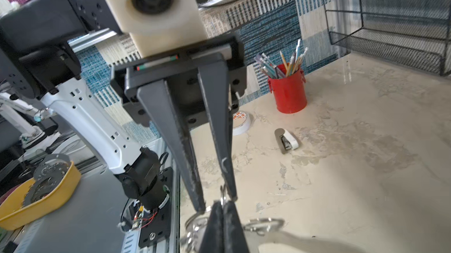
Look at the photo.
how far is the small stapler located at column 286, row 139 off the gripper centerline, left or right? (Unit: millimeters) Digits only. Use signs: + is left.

-154

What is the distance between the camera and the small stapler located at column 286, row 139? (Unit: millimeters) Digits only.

483

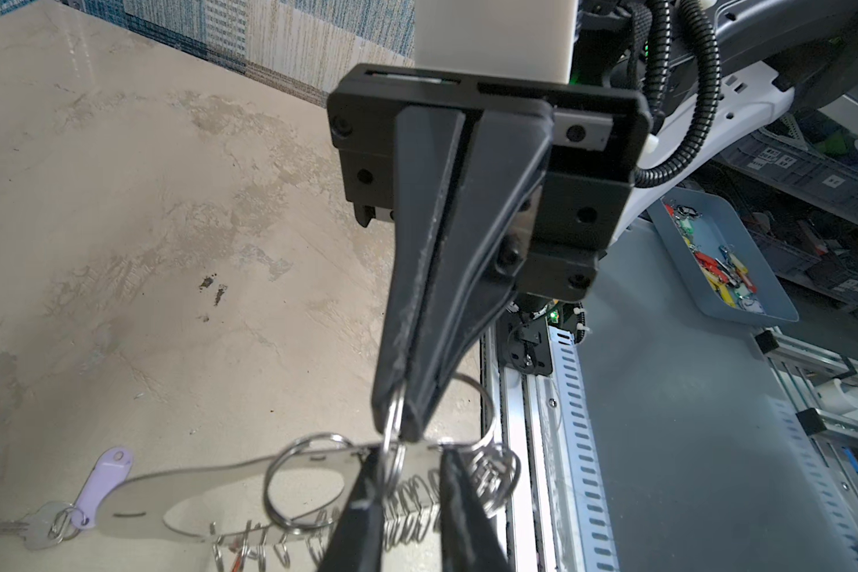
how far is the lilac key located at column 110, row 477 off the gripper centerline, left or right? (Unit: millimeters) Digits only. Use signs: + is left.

220

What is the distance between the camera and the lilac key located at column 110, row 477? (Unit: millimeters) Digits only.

282

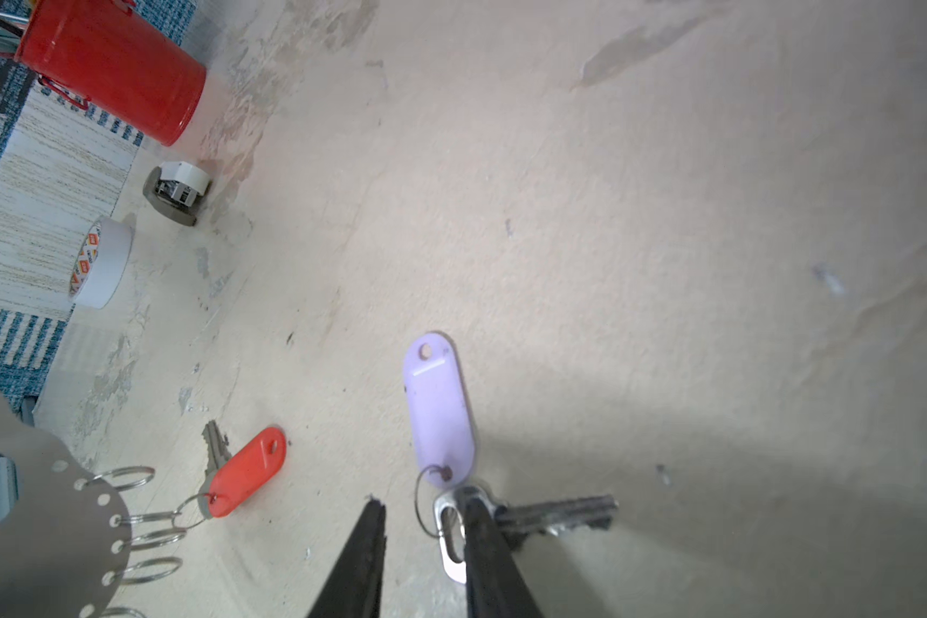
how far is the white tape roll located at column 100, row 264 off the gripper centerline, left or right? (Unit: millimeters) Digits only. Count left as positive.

327

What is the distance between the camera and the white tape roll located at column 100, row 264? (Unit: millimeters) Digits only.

363

